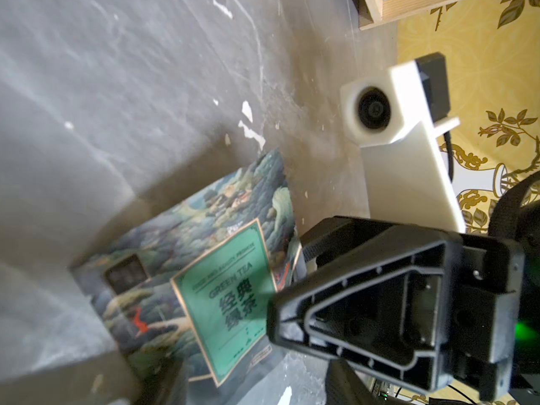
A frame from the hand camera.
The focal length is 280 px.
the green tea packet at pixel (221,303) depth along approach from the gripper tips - 1in
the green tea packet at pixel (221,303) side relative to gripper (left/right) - Left
